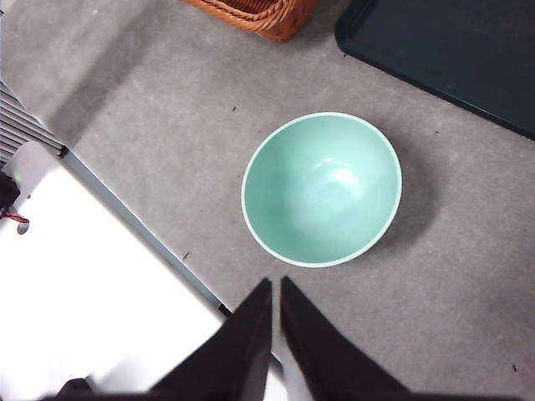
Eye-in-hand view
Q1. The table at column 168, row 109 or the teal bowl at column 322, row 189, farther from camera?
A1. The table

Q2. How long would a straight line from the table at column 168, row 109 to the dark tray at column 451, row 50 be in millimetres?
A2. Approx. 291 millimeters

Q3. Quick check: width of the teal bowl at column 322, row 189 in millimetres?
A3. Approx. 119 millimeters

